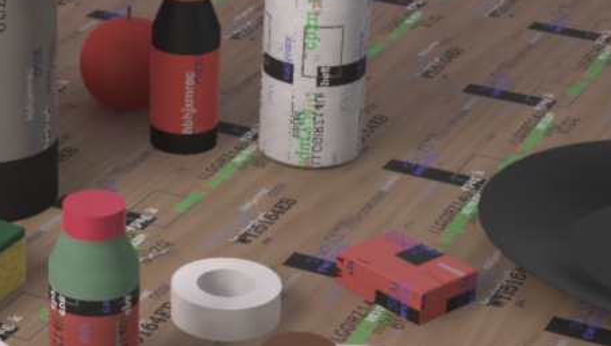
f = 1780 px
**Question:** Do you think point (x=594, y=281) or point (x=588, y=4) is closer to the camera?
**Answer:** point (x=594, y=281)

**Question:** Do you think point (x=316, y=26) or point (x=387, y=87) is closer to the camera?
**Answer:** point (x=316, y=26)

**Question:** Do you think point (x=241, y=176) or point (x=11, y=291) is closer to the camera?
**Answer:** point (x=11, y=291)

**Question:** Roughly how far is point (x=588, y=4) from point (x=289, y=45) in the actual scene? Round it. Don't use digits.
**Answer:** seventeen inches

